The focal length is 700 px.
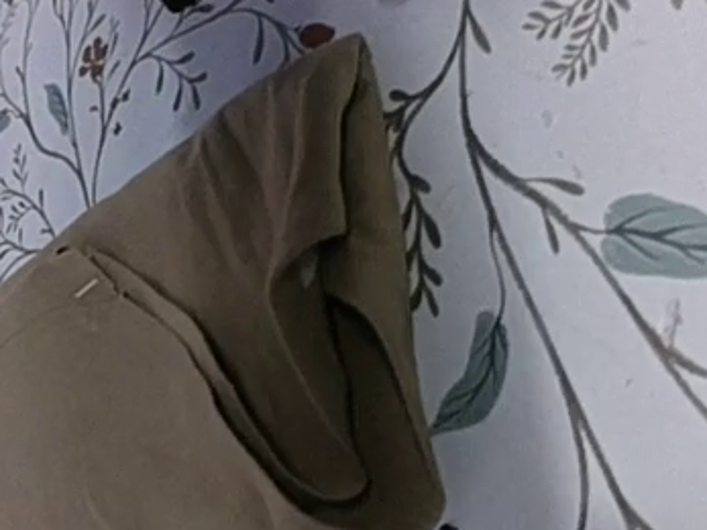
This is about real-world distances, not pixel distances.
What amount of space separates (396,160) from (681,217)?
0.060 meters

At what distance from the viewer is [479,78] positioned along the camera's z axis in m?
0.138

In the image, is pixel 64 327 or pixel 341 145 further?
pixel 64 327

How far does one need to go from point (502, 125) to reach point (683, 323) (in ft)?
0.172

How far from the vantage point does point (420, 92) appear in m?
0.145

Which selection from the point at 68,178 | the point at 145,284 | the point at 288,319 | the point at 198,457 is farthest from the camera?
the point at 68,178

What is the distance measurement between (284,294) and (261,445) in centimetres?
3.5

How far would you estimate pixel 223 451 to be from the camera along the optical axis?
0.137 meters

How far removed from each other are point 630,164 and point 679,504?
61mm

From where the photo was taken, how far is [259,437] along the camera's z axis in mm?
135

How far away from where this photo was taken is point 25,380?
0.185 m

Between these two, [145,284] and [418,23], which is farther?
[145,284]

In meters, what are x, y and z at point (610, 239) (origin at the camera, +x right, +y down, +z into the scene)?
(0.047, -0.005, 0.120)

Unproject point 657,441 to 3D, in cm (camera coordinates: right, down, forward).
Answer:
(5.3, 3.0, 11.0)

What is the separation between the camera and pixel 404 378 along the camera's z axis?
12.5 centimetres

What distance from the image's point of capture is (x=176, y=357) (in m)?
0.157

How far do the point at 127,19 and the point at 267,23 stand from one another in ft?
0.206

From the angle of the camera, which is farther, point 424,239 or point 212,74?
point 212,74

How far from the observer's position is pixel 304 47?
0.538ft

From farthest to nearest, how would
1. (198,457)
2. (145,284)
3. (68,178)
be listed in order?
(68,178) > (145,284) > (198,457)

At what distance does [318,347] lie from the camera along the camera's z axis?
0.125m

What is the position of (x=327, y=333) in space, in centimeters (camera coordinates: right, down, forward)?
(-0.5, 1.2, 12.7)

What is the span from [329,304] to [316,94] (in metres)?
0.042
